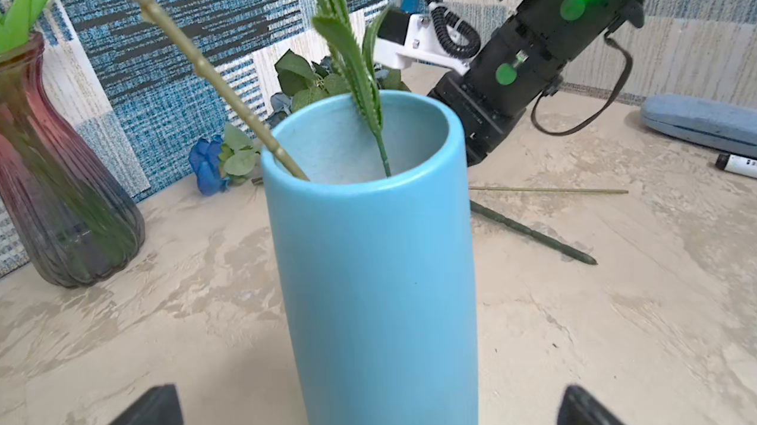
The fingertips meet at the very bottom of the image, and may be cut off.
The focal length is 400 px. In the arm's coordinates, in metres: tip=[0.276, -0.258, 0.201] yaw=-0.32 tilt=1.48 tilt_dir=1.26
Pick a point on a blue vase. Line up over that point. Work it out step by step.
Blue vase: at (372, 240)
Where the gripper would land: below the image
Gap right in the image ≈ 0.006 m
Gap up in the image ≈ 0.038 m
Image right, in the arm's axes = (cos(yaw), sin(yaw)) = (cos(-0.32), sin(-0.32)) = (0.949, -0.315)
Image up, in the arm's axes = (-sin(yaw), cos(yaw)) = (0.315, 0.949)
Move = gap right * image right + gap up * image up = 0.006 * (0.949, -0.315) + 0.038 * (0.315, 0.949) = (0.018, 0.034) m
Target = tip + move = (0.276, -0.258) + (0.018, 0.034) = (0.294, -0.224) m
Length of the move = sqrt(0.018^2 + 0.034^2) = 0.038 m
Lined up to begin with (within 0.02 m)? 0.038 >= 0.02, so no
